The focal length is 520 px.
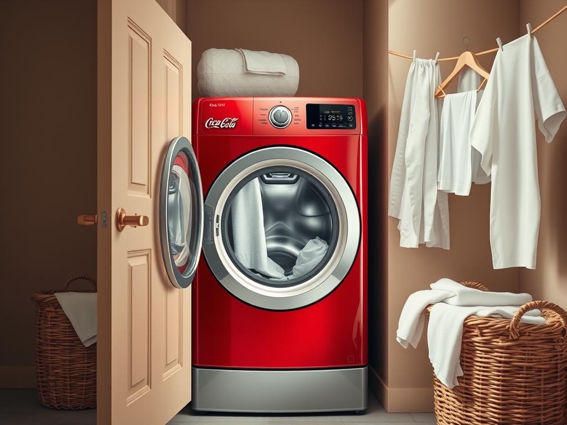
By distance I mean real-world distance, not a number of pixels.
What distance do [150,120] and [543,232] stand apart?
1.53m

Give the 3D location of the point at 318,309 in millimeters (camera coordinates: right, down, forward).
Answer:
(145, 407, 2189)

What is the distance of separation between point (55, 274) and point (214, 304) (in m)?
1.01

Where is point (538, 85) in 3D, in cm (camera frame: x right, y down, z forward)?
(85, -42, 174)

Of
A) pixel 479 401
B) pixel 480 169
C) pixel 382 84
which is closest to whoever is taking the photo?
pixel 479 401

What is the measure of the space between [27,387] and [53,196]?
962mm

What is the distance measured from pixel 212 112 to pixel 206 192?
1.15ft

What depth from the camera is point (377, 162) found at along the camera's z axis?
248 cm

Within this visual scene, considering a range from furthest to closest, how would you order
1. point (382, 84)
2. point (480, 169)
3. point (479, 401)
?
point (382, 84)
point (480, 169)
point (479, 401)

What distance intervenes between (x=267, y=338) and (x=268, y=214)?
1.74 ft

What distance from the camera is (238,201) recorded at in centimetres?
227

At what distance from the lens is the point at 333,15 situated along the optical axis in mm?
2893

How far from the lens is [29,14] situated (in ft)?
8.79

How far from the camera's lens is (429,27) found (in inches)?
90.0

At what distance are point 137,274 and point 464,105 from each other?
134 centimetres

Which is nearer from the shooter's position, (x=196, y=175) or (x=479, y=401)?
(x=479, y=401)

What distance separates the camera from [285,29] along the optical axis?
288 centimetres

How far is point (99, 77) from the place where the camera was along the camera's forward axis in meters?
1.42

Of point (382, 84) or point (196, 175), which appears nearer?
point (196, 175)

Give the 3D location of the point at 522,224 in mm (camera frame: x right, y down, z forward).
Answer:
(806, 42, 1764)

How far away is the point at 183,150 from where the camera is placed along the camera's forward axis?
195cm

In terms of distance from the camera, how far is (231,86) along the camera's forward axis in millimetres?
2355
